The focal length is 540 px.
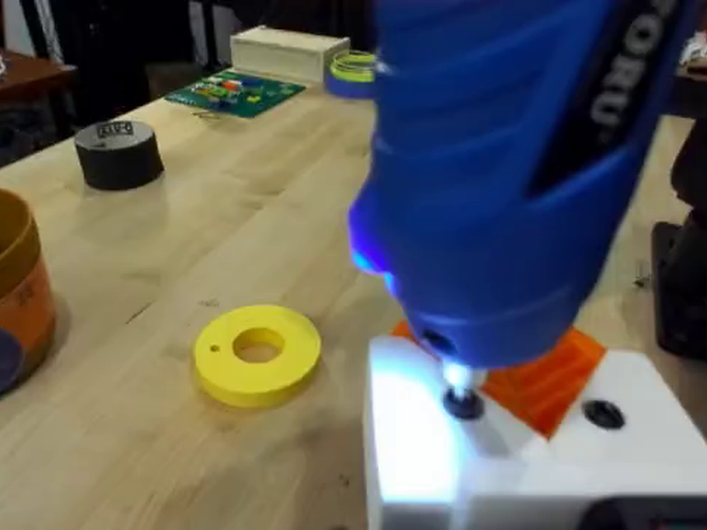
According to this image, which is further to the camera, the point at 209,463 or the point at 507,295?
the point at 209,463

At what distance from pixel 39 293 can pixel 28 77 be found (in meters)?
1.123

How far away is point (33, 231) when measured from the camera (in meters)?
0.342

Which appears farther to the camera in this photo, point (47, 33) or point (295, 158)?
point (47, 33)

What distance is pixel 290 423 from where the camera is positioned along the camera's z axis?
0.344 m

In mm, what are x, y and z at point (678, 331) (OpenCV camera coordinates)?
(248, 51, 413)

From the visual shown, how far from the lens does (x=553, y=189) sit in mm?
98

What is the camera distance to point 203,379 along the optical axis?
1.165 feet

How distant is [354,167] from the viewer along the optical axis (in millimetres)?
655

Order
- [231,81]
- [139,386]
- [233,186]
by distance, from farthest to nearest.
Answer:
[231,81] → [233,186] → [139,386]

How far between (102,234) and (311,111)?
398 millimetres

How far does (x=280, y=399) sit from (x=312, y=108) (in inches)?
22.34

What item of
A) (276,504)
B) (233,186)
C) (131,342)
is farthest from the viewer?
(233,186)

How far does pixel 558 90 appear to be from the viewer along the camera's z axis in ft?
0.290

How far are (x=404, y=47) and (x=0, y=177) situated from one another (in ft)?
2.136

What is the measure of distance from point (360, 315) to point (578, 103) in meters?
0.351

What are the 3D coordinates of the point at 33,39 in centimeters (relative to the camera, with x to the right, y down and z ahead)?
(-152.9, -107.9, 254.7)

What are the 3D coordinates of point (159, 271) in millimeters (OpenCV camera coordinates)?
(-171, 6, 470)

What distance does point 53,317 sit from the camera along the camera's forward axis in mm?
382

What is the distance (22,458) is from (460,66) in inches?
13.55

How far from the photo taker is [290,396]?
14.15 inches

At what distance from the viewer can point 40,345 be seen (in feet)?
1.198

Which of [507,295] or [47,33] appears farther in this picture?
[47,33]
